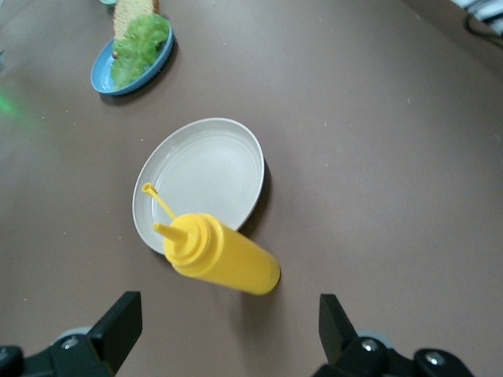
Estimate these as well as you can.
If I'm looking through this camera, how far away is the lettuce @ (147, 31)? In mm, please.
Roughly 573 millimeters from the viewpoint.
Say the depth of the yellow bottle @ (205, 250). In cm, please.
Depth: 21 centimeters.
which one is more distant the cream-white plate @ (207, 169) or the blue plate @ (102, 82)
I think the blue plate.
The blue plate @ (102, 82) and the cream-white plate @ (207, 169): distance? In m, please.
I get 0.37 meters.
